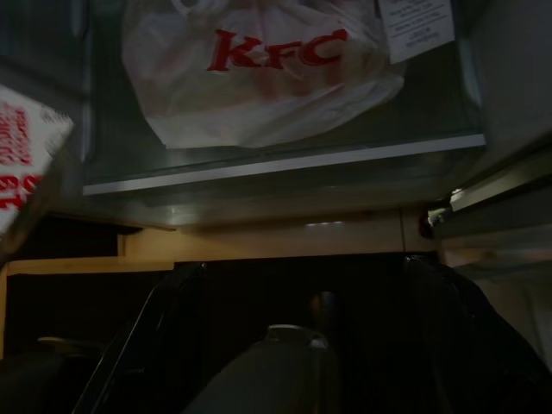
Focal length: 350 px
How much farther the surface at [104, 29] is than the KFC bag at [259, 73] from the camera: 13 cm.
